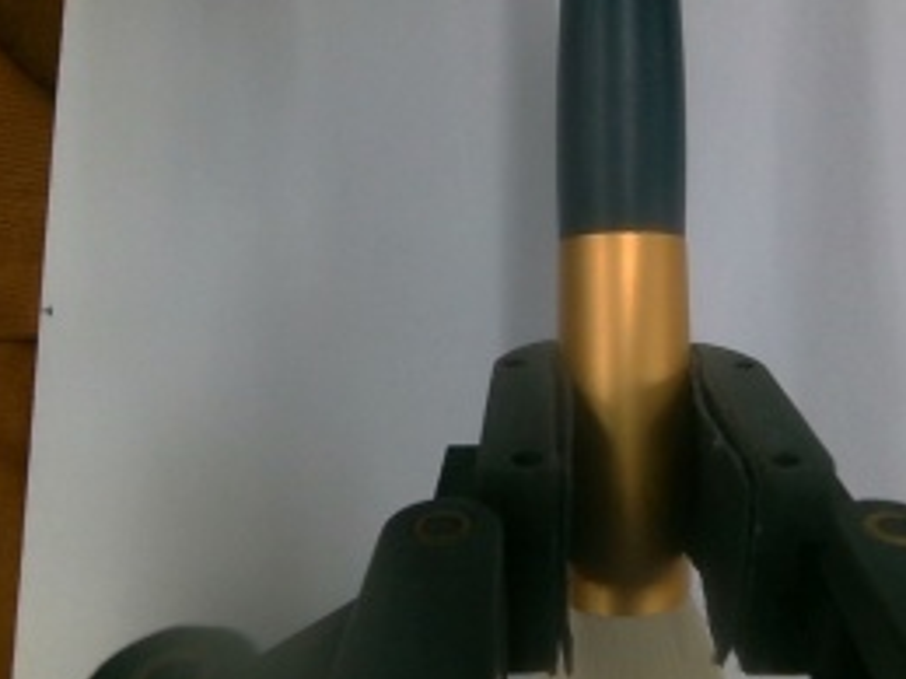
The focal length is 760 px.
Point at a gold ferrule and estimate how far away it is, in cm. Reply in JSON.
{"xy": [620, 414], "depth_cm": 8.9}
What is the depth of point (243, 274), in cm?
17.8
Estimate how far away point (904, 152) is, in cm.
16.7
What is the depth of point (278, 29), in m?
0.183
